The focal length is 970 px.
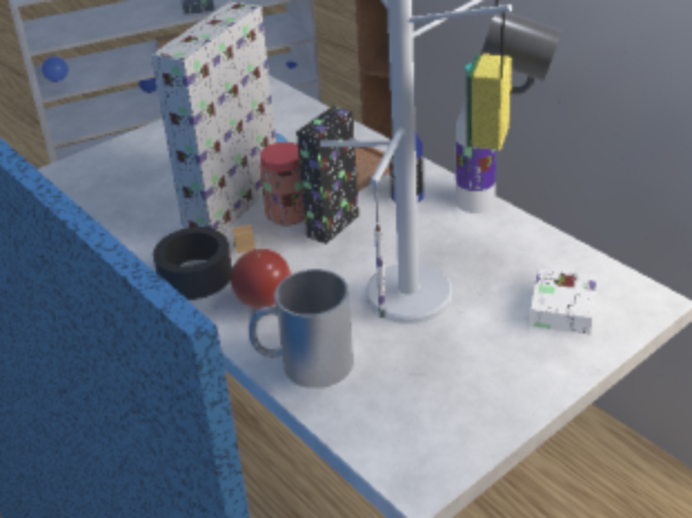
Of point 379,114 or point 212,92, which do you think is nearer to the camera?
point 212,92

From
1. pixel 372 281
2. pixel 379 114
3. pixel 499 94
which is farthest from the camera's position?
pixel 379 114

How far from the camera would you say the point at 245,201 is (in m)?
1.490

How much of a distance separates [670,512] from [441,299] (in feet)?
2.777

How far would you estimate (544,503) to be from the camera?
6.163ft

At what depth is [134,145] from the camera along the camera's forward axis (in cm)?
168.1

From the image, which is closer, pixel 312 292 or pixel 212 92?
pixel 312 292

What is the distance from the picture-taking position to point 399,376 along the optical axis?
3.930 ft

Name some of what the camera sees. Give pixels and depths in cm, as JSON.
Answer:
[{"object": "box", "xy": [328, 174], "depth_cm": 136.1}, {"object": "jar", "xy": [281, 183], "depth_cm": 141.1}, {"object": "mug", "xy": [317, 336], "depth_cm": 114.2}]

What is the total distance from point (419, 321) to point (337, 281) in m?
0.146

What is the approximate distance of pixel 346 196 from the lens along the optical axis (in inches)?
55.93

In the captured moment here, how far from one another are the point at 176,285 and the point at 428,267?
1.122ft

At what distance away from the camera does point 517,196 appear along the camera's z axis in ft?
6.426

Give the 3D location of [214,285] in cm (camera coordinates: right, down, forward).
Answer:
(-17.9, 3.5, 133.9)

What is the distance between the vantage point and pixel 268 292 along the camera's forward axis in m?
1.272

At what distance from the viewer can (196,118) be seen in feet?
4.320

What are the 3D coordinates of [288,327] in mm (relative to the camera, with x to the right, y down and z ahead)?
(-67, 79, 1147)

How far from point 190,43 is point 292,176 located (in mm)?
244
